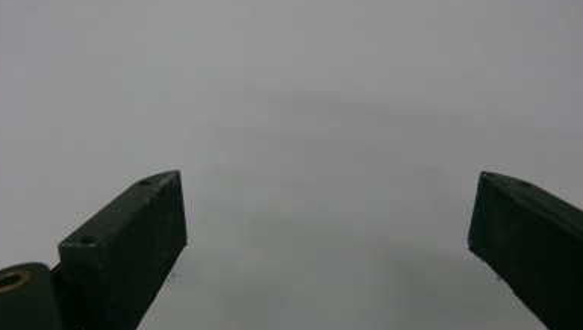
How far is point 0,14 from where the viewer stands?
207 millimetres

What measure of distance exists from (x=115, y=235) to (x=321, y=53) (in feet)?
0.488

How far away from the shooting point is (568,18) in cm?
19.4

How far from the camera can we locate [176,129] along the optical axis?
0.154m

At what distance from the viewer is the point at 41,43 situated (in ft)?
0.628

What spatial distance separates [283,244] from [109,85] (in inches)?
4.91

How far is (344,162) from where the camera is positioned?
5.61 inches

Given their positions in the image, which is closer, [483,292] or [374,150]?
[483,292]

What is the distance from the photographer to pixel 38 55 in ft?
0.608

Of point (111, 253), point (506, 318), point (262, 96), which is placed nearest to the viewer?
point (111, 253)

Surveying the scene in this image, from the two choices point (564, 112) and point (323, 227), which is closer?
point (323, 227)

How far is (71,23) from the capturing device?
20.1 cm

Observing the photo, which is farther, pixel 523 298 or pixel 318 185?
pixel 318 185

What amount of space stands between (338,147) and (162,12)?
145mm

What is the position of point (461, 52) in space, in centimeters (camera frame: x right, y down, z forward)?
(9.4, -6.3, 17.9)

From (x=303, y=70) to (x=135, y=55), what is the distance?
0.094 metres

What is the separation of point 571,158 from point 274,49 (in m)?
0.152

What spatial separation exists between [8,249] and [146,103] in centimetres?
8.1

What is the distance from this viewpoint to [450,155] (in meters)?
0.143

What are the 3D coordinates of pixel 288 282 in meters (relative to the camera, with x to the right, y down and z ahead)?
(-0.001, 0.041, 0.116)

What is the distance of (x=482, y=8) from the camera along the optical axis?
0.201m

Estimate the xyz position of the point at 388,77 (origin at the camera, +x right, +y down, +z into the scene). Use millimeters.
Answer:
(50, -45, 170)

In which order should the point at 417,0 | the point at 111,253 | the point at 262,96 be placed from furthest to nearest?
the point at 417,0, the point at 262,96, the point at 111,253
